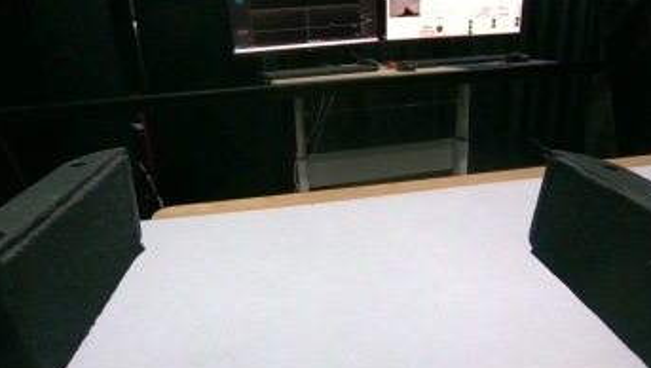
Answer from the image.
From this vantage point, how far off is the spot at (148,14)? about 78.2 in
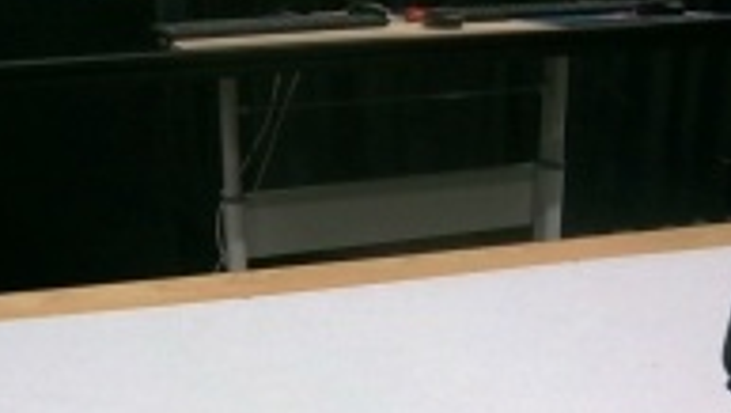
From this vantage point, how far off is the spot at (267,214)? about 79.2 in
